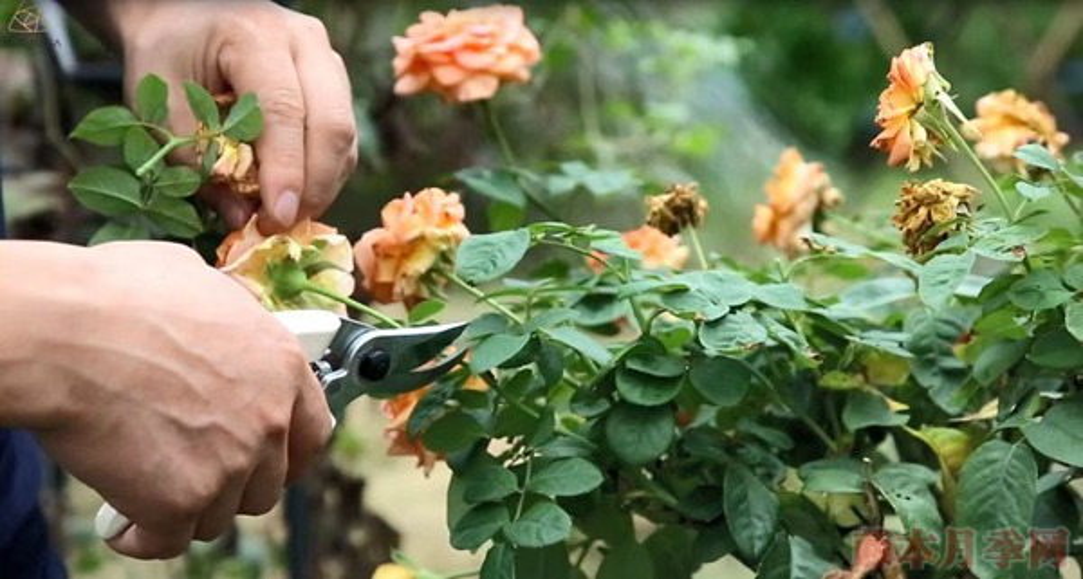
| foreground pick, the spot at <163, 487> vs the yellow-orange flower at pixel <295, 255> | The spot at <163, 487>. |
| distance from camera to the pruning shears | 3.8 feet. |
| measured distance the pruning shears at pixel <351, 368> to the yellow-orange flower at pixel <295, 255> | 0.2 feet. |
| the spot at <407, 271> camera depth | 4.1 feet. |
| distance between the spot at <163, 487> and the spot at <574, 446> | 0.9 feet. |
